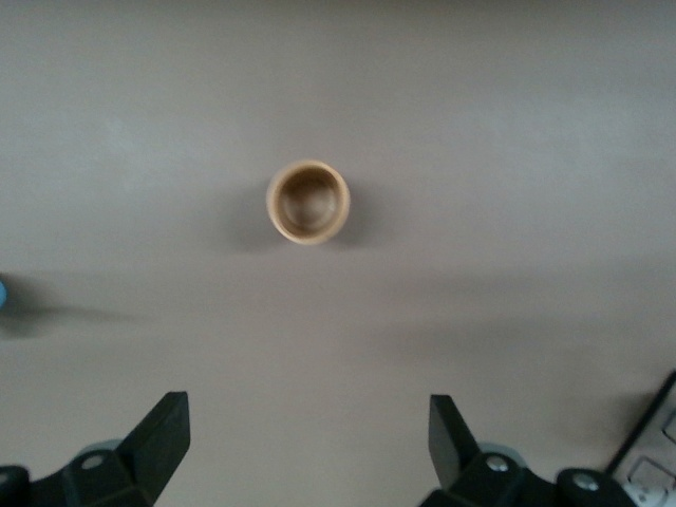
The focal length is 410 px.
**What's the camera depth reading for the orange-brown cup at (307,201), in centimetres?**
52.4 cm

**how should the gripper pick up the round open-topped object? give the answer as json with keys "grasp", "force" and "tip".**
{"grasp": "pinch the outer sides from above", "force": "gentle", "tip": "keep it upright in case there's something inside"}

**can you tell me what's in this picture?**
a robot gripper's two black fingers are over a plain greyish surface with a small round tan cup on it, plus a bit of something blue at the left edge and part of a dark-edged object at the lower right.

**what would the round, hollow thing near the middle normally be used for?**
it's normally used for holding drinks or small items.

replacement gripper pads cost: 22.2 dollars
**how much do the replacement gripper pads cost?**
they cost 22.2 dollars.

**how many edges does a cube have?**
twelve edges

**how much do we shift the wrist sideways to center the fingers on the orange-brown cup at (307,201)
Give it in centimetres.**
Left 2.8 cm

